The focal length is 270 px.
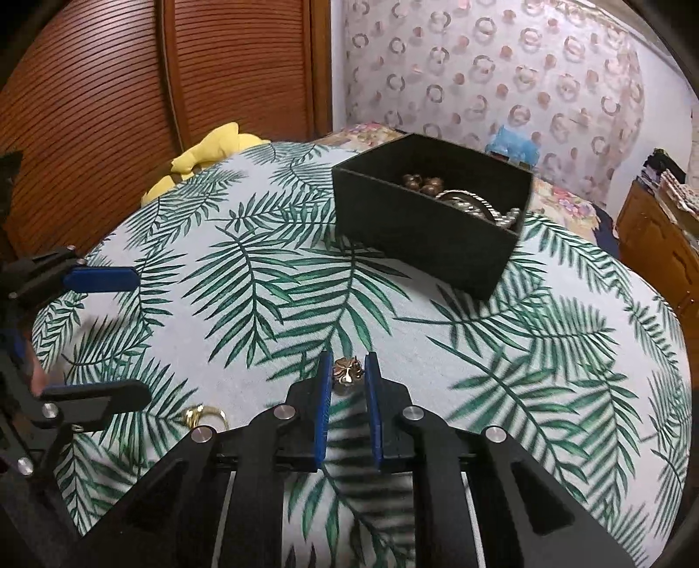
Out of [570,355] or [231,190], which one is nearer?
[570,355]

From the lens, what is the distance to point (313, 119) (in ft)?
3.870

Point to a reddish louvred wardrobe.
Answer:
[131, 88]

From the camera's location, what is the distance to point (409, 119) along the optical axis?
174.3cm

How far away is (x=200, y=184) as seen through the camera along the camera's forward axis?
30.3 centimetres

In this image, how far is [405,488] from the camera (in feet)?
0.313

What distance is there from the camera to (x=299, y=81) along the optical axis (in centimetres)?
96.4

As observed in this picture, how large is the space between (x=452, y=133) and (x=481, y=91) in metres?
0.427

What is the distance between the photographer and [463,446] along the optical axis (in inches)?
2.55

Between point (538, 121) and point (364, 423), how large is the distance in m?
2.117

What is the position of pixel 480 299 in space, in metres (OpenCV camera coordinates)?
(0.087, 0.003, 0.162)

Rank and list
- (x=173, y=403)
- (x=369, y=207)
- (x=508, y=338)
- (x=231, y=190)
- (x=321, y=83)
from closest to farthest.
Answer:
(x=173, y=403)
(x=508, y=338)
(x=369, y=207)
(x=231, y=190)
(x=321, y=83)

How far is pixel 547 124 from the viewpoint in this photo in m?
1.179

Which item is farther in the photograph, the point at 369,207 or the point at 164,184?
the point at 164,184

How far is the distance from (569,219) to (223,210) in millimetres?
1196

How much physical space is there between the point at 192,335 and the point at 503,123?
2.118m

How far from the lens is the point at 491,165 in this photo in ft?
0.658

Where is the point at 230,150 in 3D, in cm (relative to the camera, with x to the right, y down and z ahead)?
(-29.7, -36.5, 56.3)
